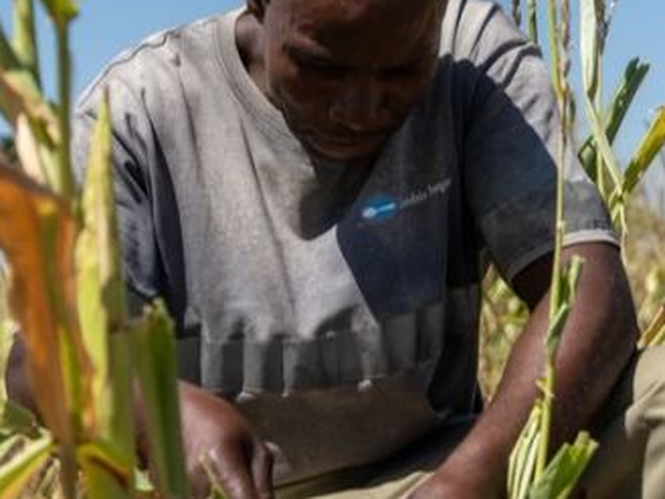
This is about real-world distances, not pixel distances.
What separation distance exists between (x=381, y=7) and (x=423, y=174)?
37 centimetres

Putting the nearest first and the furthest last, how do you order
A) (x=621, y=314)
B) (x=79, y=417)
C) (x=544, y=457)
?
(x=79, y=417) < (x=544, y=457) < (x=621, y=314)

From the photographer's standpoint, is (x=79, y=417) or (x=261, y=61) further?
(x=261, y=61)

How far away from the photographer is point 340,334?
228 centimetres

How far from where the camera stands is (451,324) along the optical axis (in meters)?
2.43

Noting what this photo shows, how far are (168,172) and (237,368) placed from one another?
10.9 inches

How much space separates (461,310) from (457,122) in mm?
270

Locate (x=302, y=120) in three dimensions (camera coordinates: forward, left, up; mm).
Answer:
(2233, 39, 166)

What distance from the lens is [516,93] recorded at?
228 centimetres

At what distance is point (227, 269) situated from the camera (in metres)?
2.30

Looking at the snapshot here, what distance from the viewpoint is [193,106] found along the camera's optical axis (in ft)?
7.69

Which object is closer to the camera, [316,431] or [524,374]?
[524,374]

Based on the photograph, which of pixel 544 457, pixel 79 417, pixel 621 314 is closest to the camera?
pixel 79 417

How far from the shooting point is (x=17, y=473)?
1260 mm

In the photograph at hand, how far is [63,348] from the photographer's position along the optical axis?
1217mm

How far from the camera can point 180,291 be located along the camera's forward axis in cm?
231

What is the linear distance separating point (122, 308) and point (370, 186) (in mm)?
1105

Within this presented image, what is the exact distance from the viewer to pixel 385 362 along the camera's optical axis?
2.30m

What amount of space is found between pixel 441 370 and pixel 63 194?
4.32 ft

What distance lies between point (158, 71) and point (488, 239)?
501mm

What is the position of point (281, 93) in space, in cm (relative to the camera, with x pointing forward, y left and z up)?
(218, 6, 20)

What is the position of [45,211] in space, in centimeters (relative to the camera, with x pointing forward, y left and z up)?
(117, 19, 3)

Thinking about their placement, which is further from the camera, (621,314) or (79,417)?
(621,314)
